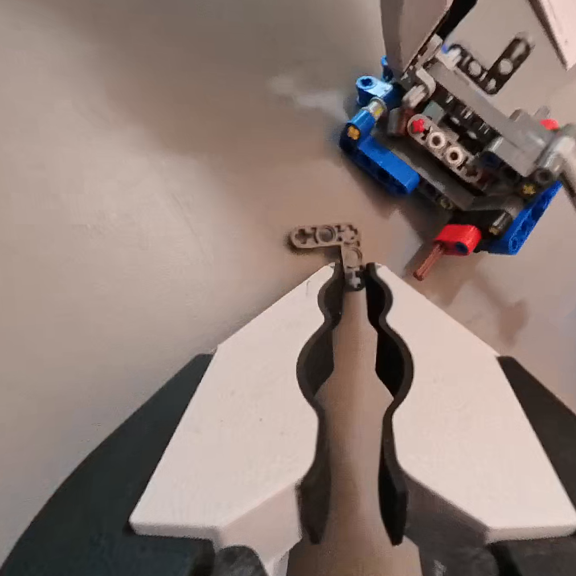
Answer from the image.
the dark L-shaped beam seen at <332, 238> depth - 0.158 m
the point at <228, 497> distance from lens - 0.068 m
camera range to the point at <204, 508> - 0.067 m
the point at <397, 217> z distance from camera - 0.174 m
